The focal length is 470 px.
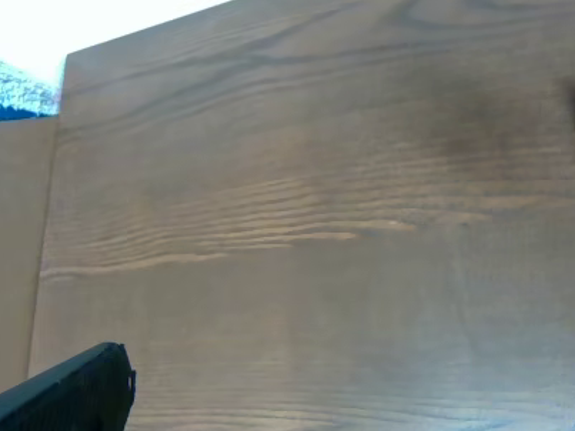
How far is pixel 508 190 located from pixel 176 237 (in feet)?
1.28

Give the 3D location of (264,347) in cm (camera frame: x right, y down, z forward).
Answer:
(-2.2, 14.0, 50.3)

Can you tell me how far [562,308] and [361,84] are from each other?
31.7cm

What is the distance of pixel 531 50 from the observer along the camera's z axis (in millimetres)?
442

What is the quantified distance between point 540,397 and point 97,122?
0.66m

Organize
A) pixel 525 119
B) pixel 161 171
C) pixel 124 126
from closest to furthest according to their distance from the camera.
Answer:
1. pixel 525 119
2. pixel 161 171
3. pixel 124 126

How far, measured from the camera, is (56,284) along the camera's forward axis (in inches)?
26.23

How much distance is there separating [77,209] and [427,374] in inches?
20.25

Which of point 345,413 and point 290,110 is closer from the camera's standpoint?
point 345,413

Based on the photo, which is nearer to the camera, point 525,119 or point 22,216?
point 525,119

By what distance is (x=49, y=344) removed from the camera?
0.65 meters

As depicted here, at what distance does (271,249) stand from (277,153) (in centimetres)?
11.4

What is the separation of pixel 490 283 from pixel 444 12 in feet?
1.00

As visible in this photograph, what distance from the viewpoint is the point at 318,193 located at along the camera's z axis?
0.52m

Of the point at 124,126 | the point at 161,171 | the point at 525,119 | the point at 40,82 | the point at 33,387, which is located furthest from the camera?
the point at 40,82

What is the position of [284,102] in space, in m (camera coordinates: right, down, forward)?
(-0.002, -0.138, 0.568)

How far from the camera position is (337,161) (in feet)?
1.69

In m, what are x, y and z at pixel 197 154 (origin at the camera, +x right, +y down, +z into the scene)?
(-0.111, -0.077, 0.610)

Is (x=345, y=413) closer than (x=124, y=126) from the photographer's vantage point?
Yes

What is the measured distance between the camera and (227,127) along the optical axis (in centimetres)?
59.8

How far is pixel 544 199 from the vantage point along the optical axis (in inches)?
15.95

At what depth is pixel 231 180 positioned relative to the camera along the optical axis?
22.64 inches

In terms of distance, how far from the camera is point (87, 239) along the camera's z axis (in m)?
0.66
